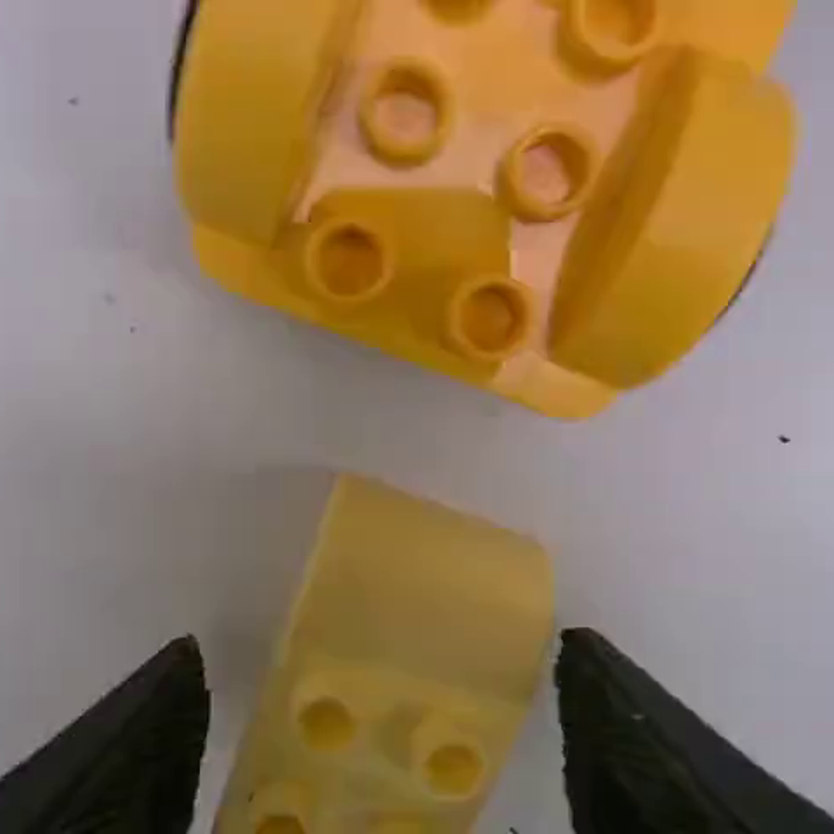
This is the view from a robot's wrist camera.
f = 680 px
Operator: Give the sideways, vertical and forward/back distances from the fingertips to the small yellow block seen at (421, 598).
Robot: Right: 0.2 inches, up: 0.6 inches, back: 0.1 inches.
